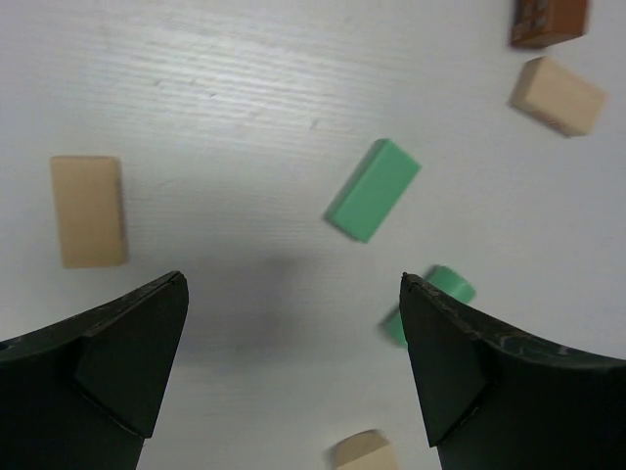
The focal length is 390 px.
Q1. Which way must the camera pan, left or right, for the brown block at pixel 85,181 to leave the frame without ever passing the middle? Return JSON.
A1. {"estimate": "right"}

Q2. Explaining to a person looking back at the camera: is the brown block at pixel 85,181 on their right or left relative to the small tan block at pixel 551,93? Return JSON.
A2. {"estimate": "right"}

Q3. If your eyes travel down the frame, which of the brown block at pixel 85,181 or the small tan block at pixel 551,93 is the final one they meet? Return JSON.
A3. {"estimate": "the brown block"}

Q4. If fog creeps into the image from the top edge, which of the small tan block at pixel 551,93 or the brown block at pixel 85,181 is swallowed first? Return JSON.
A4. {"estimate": "the small tan block"}

